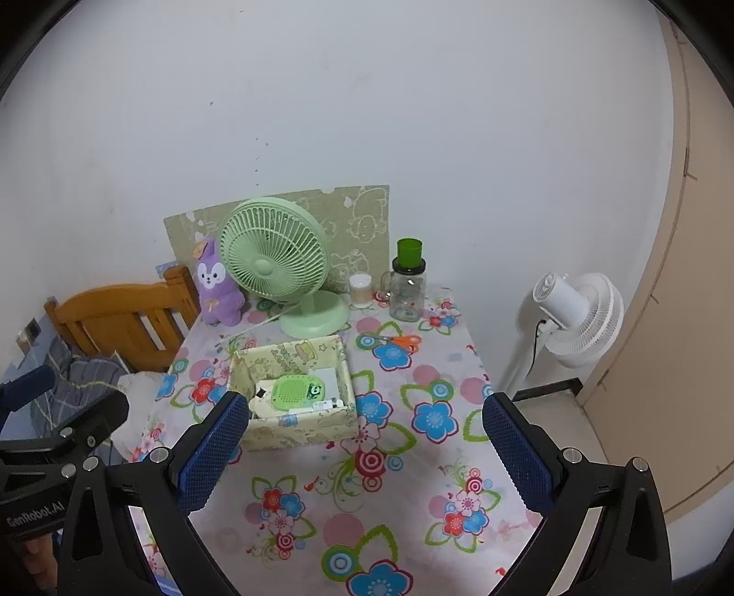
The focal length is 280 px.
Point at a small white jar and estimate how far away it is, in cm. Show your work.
Location: (360, 290)
Edge pixels: (359, 273), (362, 307)
Size in pixels = √((362 − 359)² + (307 − 273)²) = 34 px
True size ≈ 8.4 cm
Distance = focal length × true size ÷ size in pixels = 280 × 8.4 ÷ 34 = 69.2 cm
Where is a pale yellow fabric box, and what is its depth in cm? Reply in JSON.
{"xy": [257, 367], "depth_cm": 48.5}
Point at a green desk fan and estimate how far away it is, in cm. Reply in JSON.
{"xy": [275, 257], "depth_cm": 44.8}
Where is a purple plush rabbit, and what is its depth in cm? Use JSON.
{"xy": [216, 284], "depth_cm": 61.8}
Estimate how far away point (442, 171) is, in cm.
57.7
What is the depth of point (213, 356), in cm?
58.7
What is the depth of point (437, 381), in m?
0.51
